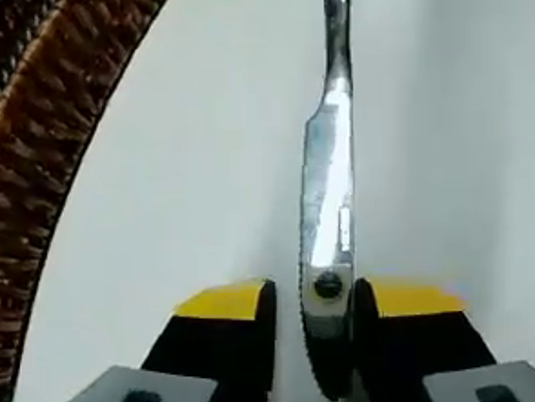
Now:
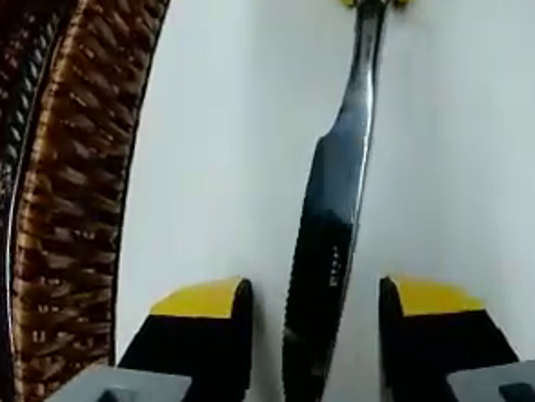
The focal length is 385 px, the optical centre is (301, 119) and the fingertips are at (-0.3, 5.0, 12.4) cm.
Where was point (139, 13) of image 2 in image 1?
[128, 8]
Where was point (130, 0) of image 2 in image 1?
out of view
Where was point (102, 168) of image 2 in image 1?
[55, 149]
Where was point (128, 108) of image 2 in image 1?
[94, 97]
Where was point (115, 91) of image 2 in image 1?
[86, 80]
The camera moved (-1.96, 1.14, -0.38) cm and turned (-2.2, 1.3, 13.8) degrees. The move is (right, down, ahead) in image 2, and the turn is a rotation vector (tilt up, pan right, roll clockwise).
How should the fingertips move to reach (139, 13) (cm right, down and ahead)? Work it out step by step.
Match in image 1: (128, 8)
Lens distortion: too large to triangulate
Estimated depth ≈ 15.7 cm
Right of the camera ≈ -7.3 cm
Down from the camera ≈ -4.7 cm
From the fingertips = (right, down, depth) − fingertips = (-7.3, -4.7, 15.7) − (-0.3, 5.0, 12.4) = (-7.0, -9.7, 3.3) cm
If I closed now, would that point be between the fingertips? no
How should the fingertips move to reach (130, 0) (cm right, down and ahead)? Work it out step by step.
Match in image 1: out of view, so can't triangulate
Estimated depth ≈ 15.0 cm
Right of the camera ≈ -7.4 cm
Down from the camera ≈ -5.2 cm
From the fingertips = (right, down, depth) − fingertips = (-7.4, -5.2, 15.0) − (-0.3, 5.0, 12.4) = (-7.1, -10.2, 2.6) cm
If I closed now, would that point be between the fingertips? no
